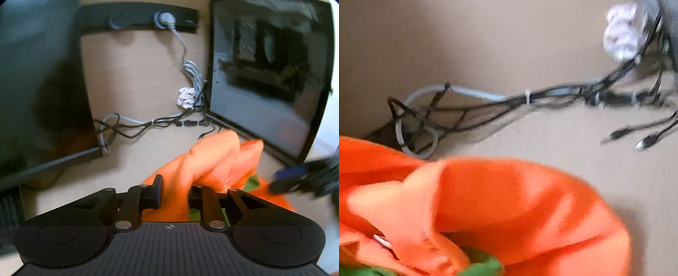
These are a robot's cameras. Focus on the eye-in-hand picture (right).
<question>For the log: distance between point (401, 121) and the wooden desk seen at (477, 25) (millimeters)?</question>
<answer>Straight line: 161 mm.</answer>
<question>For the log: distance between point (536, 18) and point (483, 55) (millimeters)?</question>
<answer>Straight line: 86 mm.</answer>
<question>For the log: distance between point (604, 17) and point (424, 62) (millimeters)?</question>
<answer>Straight line: 246 mm.</answer>
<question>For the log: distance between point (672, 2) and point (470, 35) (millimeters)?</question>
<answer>Straight line: 253 mm.</answer>
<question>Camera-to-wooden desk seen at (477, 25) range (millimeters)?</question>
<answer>Estimated at 457 mm.</answer>
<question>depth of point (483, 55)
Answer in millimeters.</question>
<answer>Around 476 mm.</answer>
